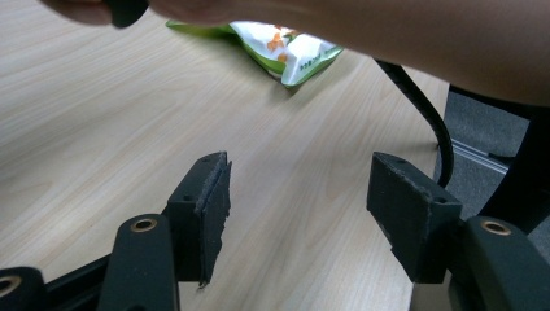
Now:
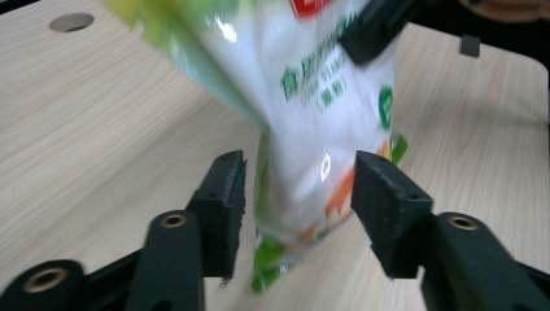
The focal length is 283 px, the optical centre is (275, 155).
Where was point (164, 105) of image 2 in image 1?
[143, 53]
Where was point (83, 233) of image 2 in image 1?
[71, 131]
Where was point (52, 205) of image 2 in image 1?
[43, 112]
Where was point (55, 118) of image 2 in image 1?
[44, 54]
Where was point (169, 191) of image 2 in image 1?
[146, 108]
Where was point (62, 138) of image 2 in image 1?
[51, 68]
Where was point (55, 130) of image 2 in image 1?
[44, 62]
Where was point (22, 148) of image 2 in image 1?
[13, 72]
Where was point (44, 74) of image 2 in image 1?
[32, 22]
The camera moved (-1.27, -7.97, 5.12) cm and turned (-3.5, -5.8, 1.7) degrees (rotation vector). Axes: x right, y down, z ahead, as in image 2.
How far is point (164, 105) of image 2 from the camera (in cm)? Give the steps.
Same point in image 1: (143, 53)
Lens distortion: small
Corrected for the turn = (143, 53) rotated by (3.5, 5.8, -1.7) degrees = (171, 41)
Shift in y = 41 − 105 = -64 px
Pixels from centre = 41 − 155 = -114 px
Depth = (focal length × move down − pixels from centre × move ahead) ÷ shift = (283 × (-7.97) − (-114) × 5.12) ÷ (-64) = (-2255.51 − (-583.68)) ÷ (-64) = -1671.83 ÷ (-64) = 26.1 cm
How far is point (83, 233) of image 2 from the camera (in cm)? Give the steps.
Same point in image 1: (71, 131)
Lens distortion: small
Corrected for the turn = (71, 131) rotated by (3.5, 5.8, -1.7) degrees = (110, 121)
Shift in y = 121 − 233 = -112 px
Pixels from centre = 121 − 155 = -34 px
Depth = (focal length × move down − pixels from centre × move ahead) ÷ shift = (283 × (-7.97) − (-34) × 5.12) ÷ (-112) = (-2255.51 − (-174.08)) ÷ (-112) = -2081.43 ÷ (-112) = 18.6 cm
